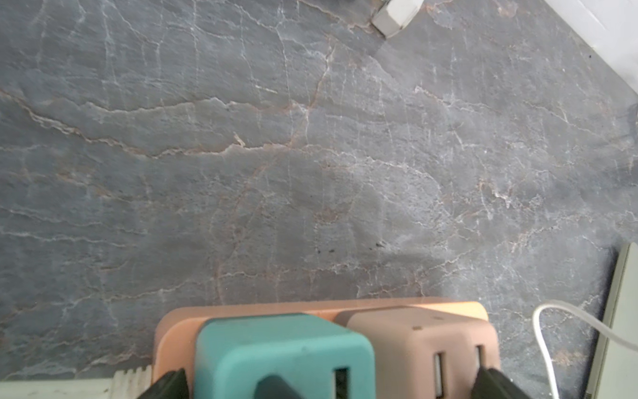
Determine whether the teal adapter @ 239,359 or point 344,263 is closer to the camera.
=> The teal adapter @ 239,359
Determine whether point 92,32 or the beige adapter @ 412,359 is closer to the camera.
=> The beige adapter @ 412,359
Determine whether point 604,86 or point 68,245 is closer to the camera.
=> Point 68,245
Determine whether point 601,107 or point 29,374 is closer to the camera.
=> Point 29,374
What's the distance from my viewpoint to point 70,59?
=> 0.126 m
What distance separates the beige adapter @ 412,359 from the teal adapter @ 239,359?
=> 0.048 m
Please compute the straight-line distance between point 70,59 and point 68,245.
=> 0.067 m
